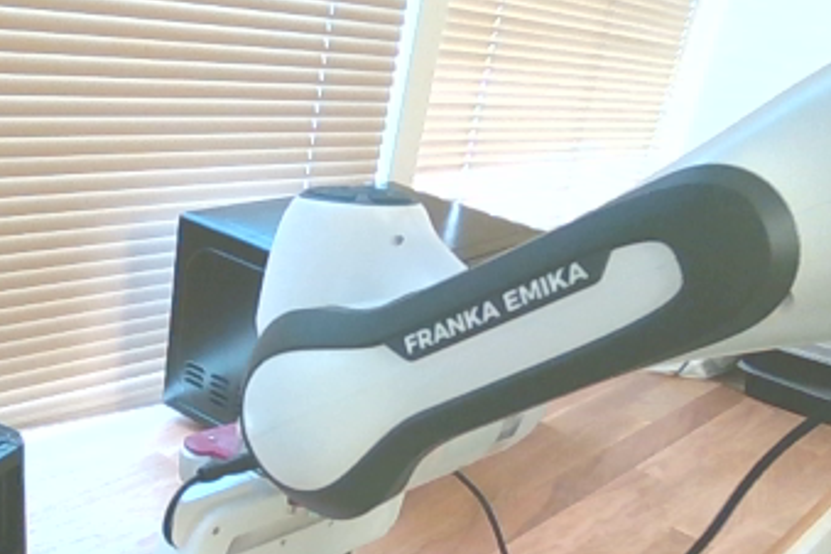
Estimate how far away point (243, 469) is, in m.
0.575
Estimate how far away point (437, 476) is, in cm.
47.6
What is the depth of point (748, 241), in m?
0.336
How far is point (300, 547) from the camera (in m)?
0.629
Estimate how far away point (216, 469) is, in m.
0.563
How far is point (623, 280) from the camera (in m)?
0.357
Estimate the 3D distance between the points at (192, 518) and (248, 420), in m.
0.121
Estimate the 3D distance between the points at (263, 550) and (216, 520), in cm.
5.5
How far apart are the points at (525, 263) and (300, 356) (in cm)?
11.1
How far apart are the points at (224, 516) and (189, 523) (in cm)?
2.0
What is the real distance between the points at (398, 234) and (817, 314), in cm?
22.7
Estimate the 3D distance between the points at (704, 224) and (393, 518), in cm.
39.1
